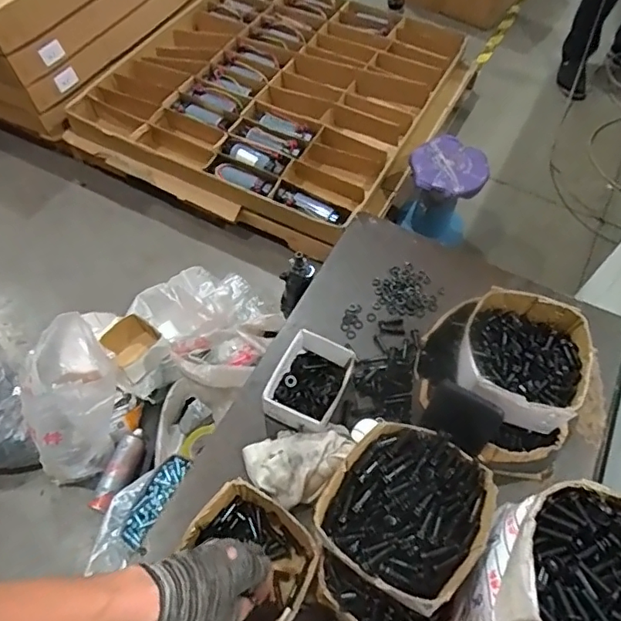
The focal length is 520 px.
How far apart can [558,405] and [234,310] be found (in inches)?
41.58

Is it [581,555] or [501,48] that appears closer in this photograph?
[581,555]

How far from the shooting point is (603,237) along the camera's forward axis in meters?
1.802

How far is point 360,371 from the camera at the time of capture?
2.471ft

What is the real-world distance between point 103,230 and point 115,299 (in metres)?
0.254

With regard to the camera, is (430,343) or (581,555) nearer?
(581,555)

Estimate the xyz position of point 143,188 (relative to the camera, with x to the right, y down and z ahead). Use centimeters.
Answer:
(-56.2, -41.1, 174.4)

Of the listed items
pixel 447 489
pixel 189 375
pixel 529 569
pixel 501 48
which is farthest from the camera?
pixel 501 48

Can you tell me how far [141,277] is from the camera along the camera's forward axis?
1741mm

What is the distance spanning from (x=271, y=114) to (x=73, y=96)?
66.0cm

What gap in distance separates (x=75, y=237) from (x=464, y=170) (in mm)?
1287

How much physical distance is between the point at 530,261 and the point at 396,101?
70.7 cm

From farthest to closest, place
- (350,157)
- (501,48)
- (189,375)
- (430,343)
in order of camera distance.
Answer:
1. (501,48)
2. (350,157)
3. (189,375)
4. (430,343)

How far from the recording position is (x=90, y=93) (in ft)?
5.801

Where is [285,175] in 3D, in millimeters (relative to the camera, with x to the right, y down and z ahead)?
(-79, -419, 1604)

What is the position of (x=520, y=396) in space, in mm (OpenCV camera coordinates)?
(242, 99, 593)

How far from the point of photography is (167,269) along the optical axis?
1.749 metres

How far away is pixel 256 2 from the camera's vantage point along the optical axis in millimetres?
2115

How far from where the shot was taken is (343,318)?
0.808 meters

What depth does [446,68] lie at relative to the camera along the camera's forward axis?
1866 millimetres

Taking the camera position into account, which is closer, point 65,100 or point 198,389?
point 198,389

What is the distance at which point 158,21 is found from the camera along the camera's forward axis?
1.960m

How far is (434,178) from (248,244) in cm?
62.7
